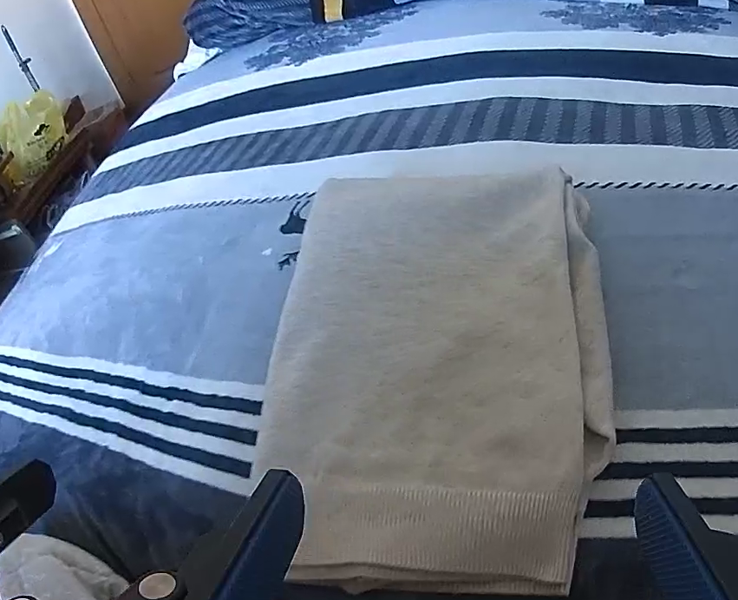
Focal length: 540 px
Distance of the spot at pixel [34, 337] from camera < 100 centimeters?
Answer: yes
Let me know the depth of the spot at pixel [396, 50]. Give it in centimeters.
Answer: 82.5
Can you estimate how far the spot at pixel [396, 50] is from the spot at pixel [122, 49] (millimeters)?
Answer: 2209
